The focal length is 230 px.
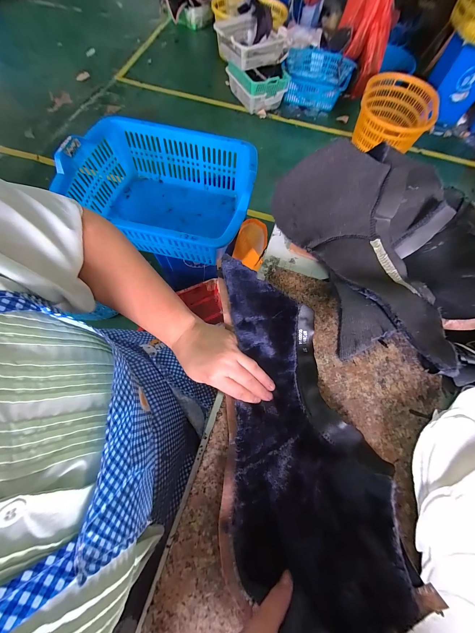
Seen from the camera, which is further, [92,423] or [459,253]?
[459,253]

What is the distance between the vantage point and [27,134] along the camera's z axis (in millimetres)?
1732

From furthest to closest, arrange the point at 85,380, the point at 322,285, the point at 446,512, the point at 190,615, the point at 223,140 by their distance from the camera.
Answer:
the point at 223,140, the point at 322,285, the point at 446,512, the point at 190,615, the point at 85,380

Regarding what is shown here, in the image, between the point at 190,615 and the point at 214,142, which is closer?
the point at 190,615

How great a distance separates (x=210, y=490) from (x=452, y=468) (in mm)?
301

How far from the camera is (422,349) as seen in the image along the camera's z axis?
12.20 inches

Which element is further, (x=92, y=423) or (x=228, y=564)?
(x=228, y=564)

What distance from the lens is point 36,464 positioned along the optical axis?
14.7 cm

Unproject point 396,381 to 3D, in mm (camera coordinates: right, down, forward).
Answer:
(236, 96, 342)

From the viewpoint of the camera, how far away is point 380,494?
0.247 meters

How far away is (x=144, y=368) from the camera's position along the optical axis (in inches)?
14.96

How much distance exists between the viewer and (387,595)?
0.656 ft

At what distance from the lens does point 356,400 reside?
327 mm

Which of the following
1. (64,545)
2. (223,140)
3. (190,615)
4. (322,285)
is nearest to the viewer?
(64,545)

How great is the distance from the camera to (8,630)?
115mm

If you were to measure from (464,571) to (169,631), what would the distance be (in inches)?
12.60

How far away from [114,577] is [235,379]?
0.181m

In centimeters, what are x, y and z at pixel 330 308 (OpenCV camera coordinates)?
(15.3, -1.3, 38.0)

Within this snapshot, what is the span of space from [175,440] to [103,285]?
0.257 m

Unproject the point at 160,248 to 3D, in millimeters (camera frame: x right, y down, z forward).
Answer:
(-231, -206, 691)

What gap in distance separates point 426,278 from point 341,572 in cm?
44.0

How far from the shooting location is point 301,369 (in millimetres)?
318

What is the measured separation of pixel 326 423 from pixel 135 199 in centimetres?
96.1
